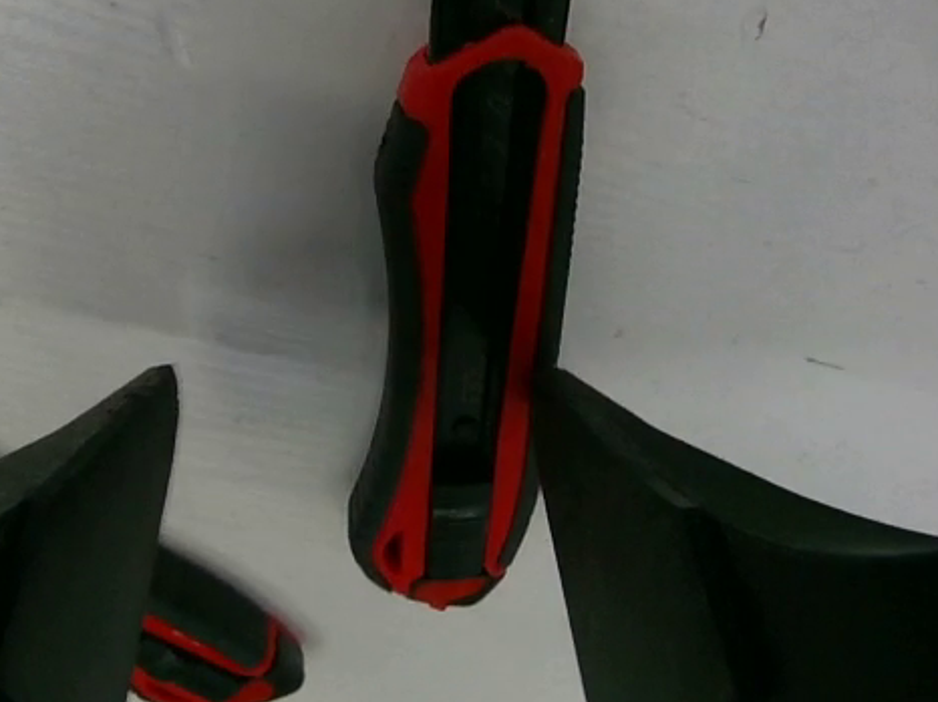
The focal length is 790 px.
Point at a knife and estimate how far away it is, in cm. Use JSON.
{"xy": [474, 298], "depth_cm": 13.9}
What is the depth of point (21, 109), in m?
0.13
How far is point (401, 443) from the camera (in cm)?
15.9
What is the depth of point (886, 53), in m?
0.13
